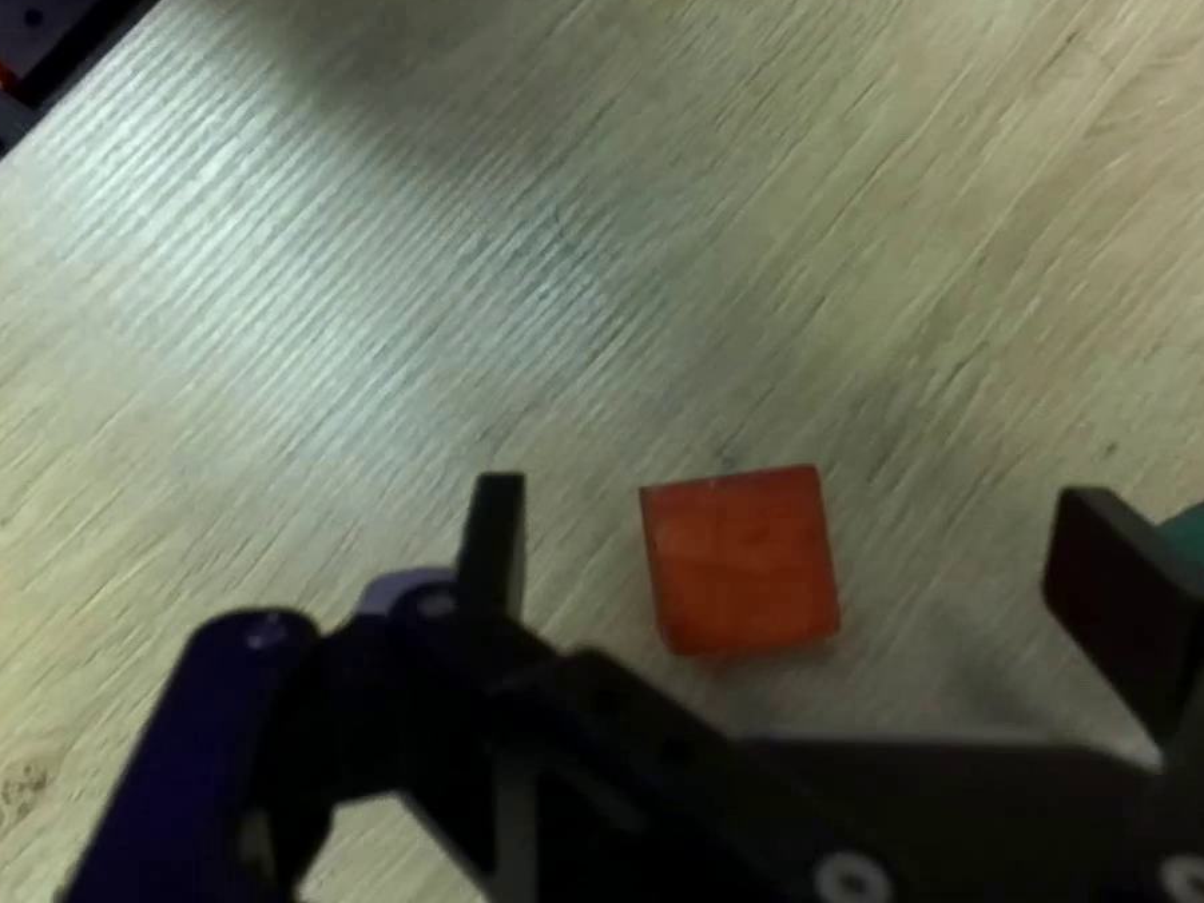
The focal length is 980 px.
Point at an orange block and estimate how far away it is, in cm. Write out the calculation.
Location: (734, 526)
Opposite edges: (652, 576), (829, 551)
Apparent size = sqrt((829 - 652)**2 + (576 - 551)**2) = 179 px
True size ~ 4.1 cm
Depth = focal length * true size / apparent size = 980 * 4.1 / 179 = 22.4 cm
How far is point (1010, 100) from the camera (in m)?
0.27
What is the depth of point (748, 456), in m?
0.26
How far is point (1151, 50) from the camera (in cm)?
27.3
